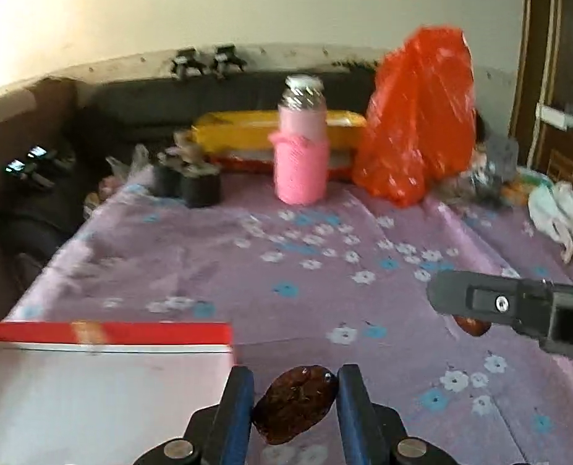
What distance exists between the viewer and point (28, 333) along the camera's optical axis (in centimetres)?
27.2

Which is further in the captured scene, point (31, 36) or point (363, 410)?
point (31, 36)

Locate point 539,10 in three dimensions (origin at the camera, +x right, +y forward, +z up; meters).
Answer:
(1.161, 1.270, 1.096)

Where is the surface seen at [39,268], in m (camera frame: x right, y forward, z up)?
(-0.952, 1.246, -0.111)

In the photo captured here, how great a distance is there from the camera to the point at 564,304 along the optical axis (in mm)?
84

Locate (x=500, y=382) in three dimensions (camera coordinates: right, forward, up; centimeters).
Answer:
(18.6, 27.3, -12.5)

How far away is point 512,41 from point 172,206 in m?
2.08

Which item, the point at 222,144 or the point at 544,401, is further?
the point at 222,144

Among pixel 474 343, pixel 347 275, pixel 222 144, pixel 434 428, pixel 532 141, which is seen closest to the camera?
pixel 434 428

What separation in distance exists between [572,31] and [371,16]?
3.145ft

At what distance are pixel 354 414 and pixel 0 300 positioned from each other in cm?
160.0

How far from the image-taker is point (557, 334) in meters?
0.08

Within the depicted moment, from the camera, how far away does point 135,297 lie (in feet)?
1.20

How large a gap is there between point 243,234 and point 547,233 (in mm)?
473

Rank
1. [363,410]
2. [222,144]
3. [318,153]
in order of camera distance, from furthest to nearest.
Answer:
1. [222,144]
2. [318,153]
3. [363,410]

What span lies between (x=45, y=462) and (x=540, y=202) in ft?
2.42

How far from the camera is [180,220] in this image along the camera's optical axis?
50.8 centimetres

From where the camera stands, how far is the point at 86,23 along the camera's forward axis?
1.57m

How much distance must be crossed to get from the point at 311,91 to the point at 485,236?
0.32 meters

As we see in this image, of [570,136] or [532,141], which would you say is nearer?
[570,136]

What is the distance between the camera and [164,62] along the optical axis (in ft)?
5.54

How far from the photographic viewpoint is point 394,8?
1.61 metres

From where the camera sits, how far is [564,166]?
121.7cm
